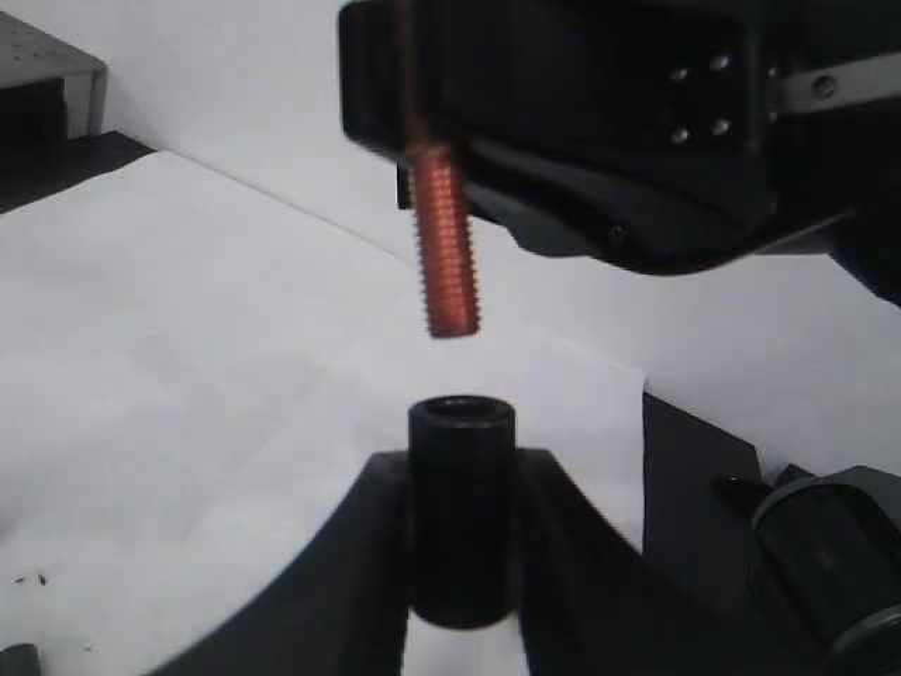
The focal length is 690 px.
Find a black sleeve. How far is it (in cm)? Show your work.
Position in the image: (461, 528)
Opposite edges: (463, 396), (463, 628)
Apparent span = 628 - 396 = 232 px
Real span ≈ 3.6 cm
Depth = focal length * real span / apparent span = 690 * 3.6 / 232 = 10.7 cm
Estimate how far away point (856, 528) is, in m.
0.375
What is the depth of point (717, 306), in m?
0.647
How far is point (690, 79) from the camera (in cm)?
13.3
